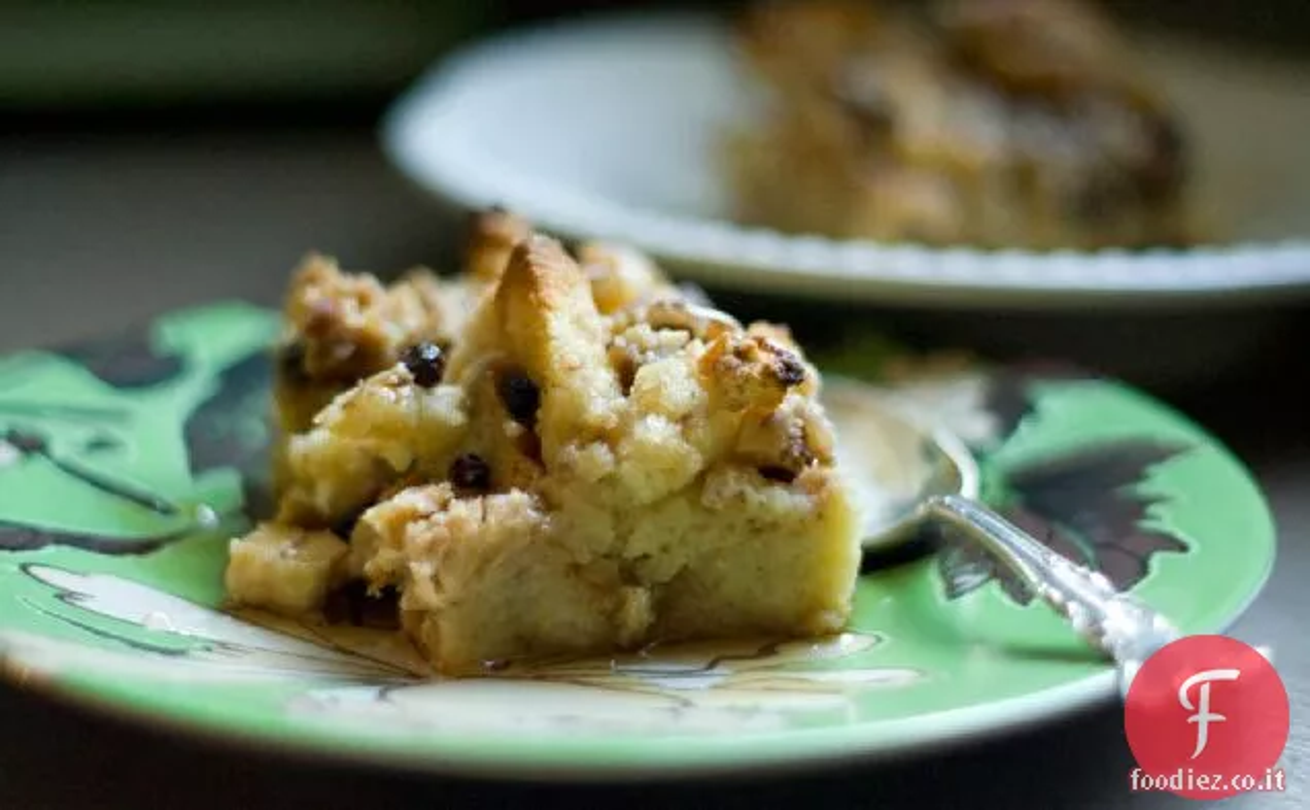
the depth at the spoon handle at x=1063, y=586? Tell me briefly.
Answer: The depth is 378 millimeters.
